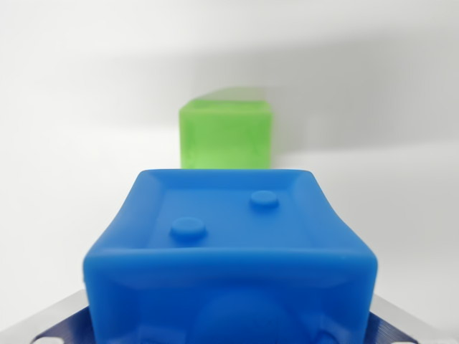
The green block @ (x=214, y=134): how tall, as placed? 0.052 m
